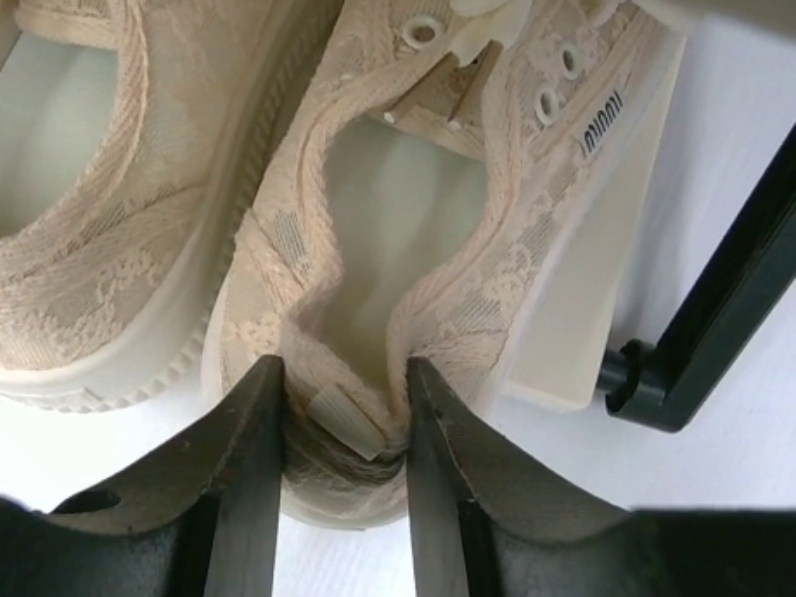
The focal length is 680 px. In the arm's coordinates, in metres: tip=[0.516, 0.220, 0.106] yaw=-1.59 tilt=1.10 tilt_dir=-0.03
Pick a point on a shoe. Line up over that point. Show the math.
Shoe: pixel (495, 59)
Where the gripper would land: (346, 374)
Error right in the image ≈ 0.030 m
Error up in the image ≈ 0.062 m
Image right, in the arm's axes = (cos(yaw), sin(yaw)) = (cos(-1.59), sin(-1.59)) = (-0.019, -1.000)
Image up, in the arm's axes = (-sin(yaw), cos(yaw)) = (1.000, -0.019)
Move = error right · image right + error up · image up = 0.030 · (-0.019, -1.000) + 0.062 · (1.000, -0.019) = (0.061, -0.031) m
Target = tip + move = (0.516, 0.220) + (0.061, -0.031) = (0.577, 0.189) m
Distance to move = √(0.061² + (-0.031)²) = 0.068 m
Lined up already (within 0.02 m)? 0.068 ≥ 0.02, so no
